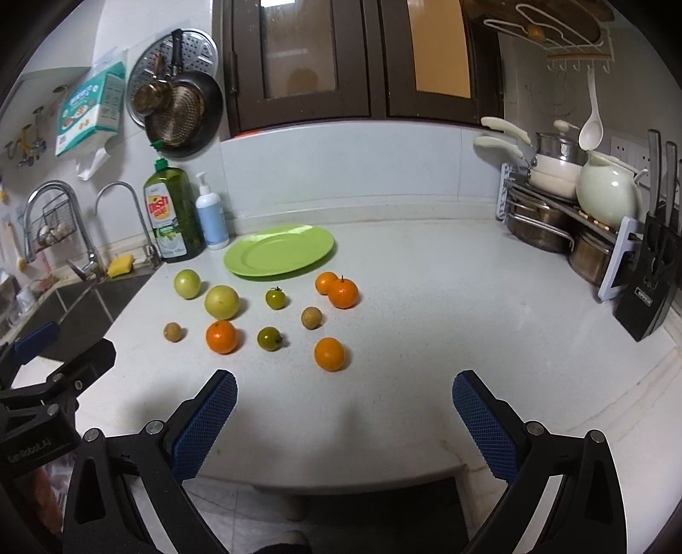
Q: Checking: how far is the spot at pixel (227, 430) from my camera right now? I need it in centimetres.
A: 21.1 centimetres.
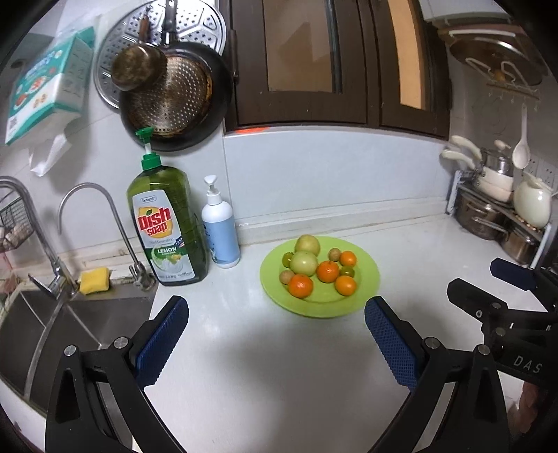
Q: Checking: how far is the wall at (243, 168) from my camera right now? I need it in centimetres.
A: 42.6 centimetres.
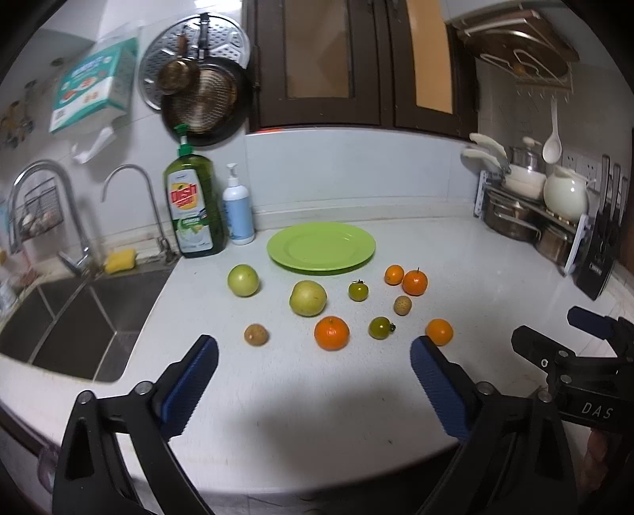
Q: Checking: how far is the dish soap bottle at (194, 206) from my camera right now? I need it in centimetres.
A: 44.5 centimetres.
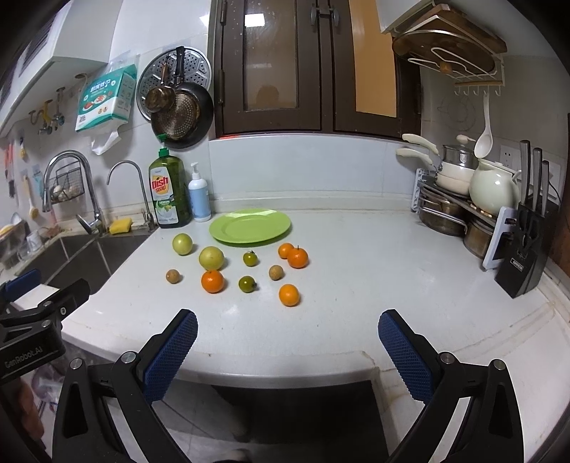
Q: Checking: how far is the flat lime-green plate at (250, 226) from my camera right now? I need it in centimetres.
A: 60.5 centimetres.
